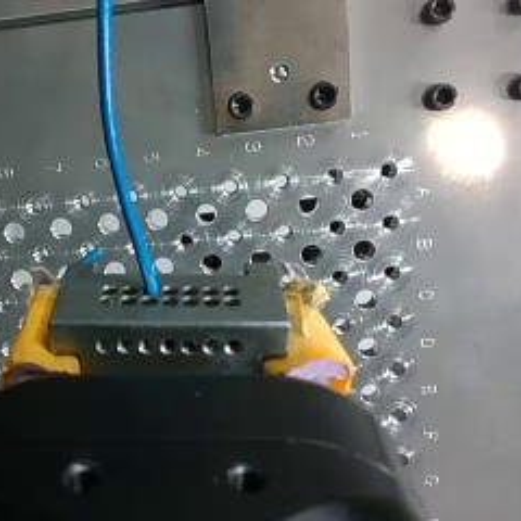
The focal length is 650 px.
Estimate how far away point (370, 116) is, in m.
0.266
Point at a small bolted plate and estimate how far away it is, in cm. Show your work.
Position in the image: (278, 40)
Edges: (211, 67), (347, 58)
Apparent size = sqrt((347 - 211)^2 + (67 - 58)^2) = 136 px
Physical size ≈ 5.3 cm
Distance = focal length * physical size / apparent size = 650 * 5.3 / 136 = 25.3 cm
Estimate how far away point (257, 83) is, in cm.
26.1
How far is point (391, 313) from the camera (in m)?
0.282
